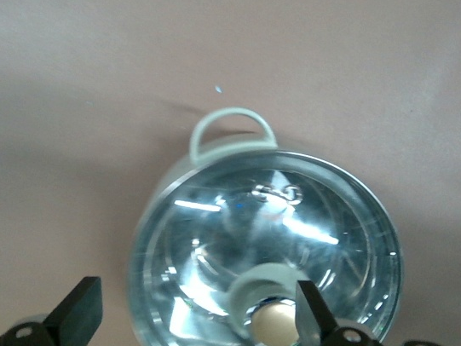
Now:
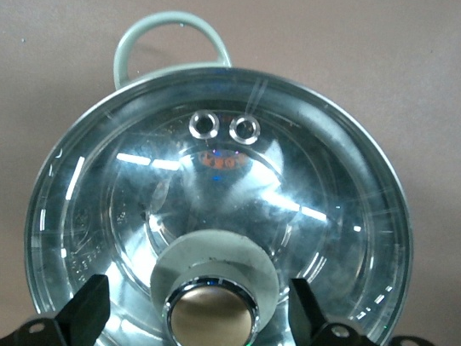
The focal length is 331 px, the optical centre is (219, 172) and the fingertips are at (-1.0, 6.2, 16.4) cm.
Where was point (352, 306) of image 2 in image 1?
[359, 313]
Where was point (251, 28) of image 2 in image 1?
[274, 94]
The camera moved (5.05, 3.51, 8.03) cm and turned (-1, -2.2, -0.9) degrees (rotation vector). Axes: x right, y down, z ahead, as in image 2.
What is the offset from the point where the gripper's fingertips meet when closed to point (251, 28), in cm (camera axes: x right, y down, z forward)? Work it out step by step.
Same point in image 1: (274, 94)
Lens distortion: small
Without the rotation = (274, 94) rotated by (1, 2.2, 0.9) degrees = (289, 88)
Shift in y = 88 - 28 = 60 px
Pixels from centre = 88 - 172 = -84 px
Depth = (focal length · move down - pixels from centre · move ahead) / shift = (331 · 3.51 - (-84) · 8.03) / 60 = (1161.81 - (-674.52)) / 60 = 1836.33 / 60 = 30.6 cm
Right of the camera = (x - centre x) · depth / focal length = (251 - 219) · 30.6 / 331 = 3.0 cm
Down from the camera = (y - centre y) · depth / focal length = (28 - 172) · 30.6 / 331 = -13.3 cm
From the fingertips = (right, down, depth) - fingertips = (3.0, -13.3, 30.6) - (-1.0, 6.2, 16.4) = (4.0, -19.5, 14.2) cm
Is that point where the fingertips would close? no
